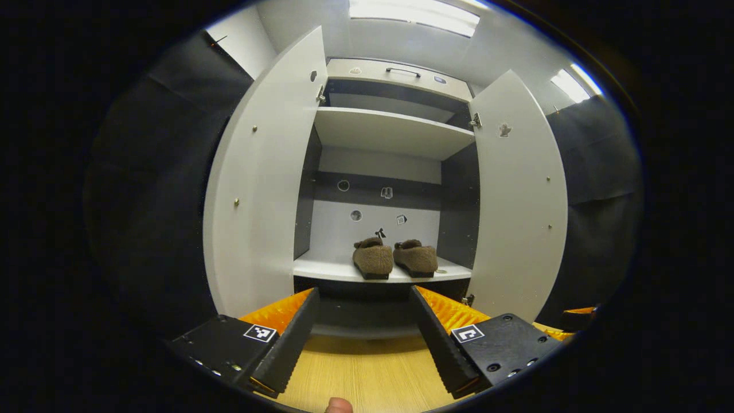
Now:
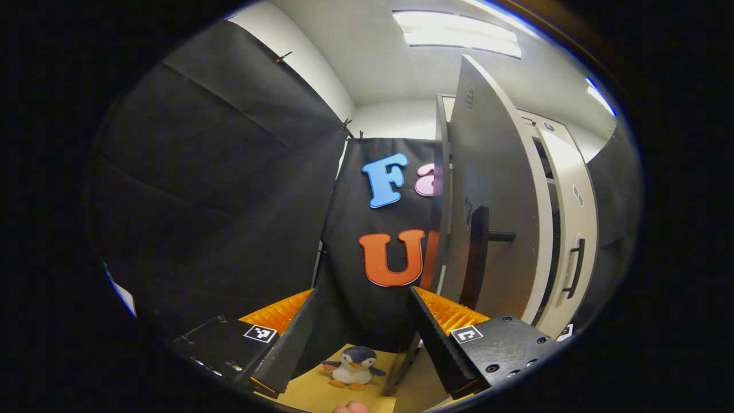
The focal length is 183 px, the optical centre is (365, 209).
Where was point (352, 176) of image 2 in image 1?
hidden
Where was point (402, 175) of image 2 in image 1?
hidden
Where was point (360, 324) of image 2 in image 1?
hidden
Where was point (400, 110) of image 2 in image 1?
hidden
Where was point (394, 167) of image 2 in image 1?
hidden
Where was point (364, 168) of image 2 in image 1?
hidden
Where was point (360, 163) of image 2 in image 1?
hidden
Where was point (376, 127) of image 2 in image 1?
hidden
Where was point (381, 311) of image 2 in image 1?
hidden
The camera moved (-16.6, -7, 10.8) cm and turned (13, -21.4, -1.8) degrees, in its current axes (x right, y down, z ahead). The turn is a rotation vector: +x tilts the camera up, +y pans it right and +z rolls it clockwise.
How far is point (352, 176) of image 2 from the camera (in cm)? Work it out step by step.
In image 1: hidden, so can't triangulate
Depth by eye ≈ 93.5 cm
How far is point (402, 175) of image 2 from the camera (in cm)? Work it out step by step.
In image 1: hidden, so can't triangulate
Depth by eye ≈ 88.6 cm
